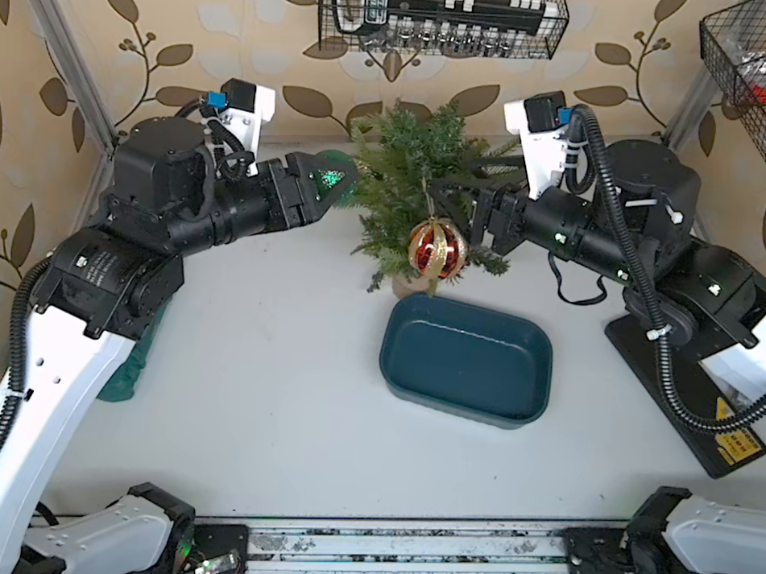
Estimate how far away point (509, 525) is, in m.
0.785
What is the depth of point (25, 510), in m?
0.403
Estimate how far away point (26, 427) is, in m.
0.395
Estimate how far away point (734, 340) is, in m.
0.431
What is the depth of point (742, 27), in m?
0.866
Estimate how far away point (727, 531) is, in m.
0.577
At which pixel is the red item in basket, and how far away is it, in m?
(763, 97), 0.836 m
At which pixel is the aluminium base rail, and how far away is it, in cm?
(348, 558), 76.6 cm
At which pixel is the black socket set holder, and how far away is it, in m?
(445, 12), 0.852 m
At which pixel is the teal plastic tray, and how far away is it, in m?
(466, 360), 0.928 m
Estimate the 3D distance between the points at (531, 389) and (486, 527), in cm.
20.4
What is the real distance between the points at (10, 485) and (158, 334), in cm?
57.6
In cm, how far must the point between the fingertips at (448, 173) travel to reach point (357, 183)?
10.3
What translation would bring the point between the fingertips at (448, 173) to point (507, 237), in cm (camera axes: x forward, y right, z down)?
-8.0, 4.1, 6.2
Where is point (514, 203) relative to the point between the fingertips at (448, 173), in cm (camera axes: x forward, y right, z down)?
-10.1, 4.2, 3.1
